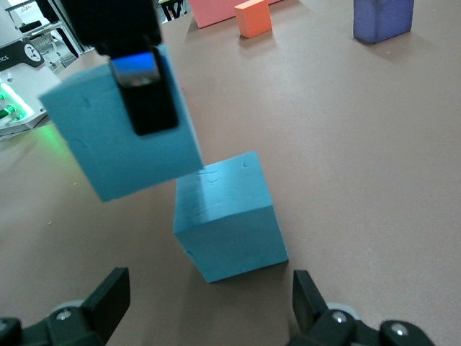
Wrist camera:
For a straight-on approach to the blue block located at (226, 226), shift the end effector 1 cm right and 3 cm up.
The approach-axis offset between the TCP and the blue block located at (226, 226) is 1 cm.
